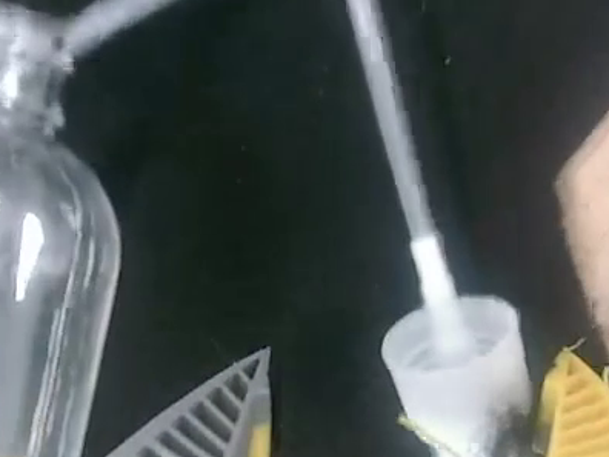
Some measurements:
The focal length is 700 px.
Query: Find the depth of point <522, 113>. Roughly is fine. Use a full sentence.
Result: In camera coordinates, point <522, 113> has a depth of 13 centimetres.
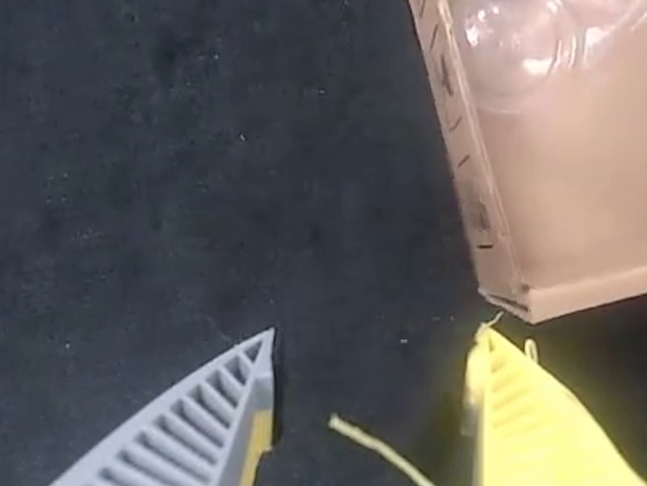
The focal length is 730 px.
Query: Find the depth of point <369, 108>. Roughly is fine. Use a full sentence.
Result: In camera coordinates, point <369, 108> has a depth of 21 centimetres.
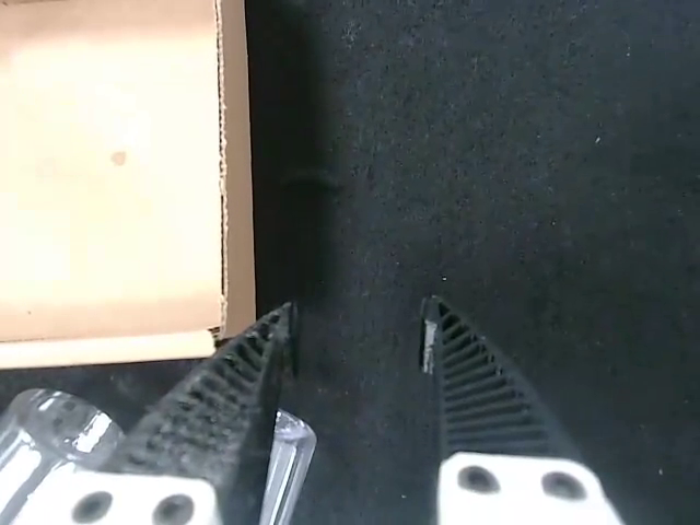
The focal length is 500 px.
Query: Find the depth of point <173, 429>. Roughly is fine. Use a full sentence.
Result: In camera coordinates, point <173, 429> has a depth of 9 centimetres.
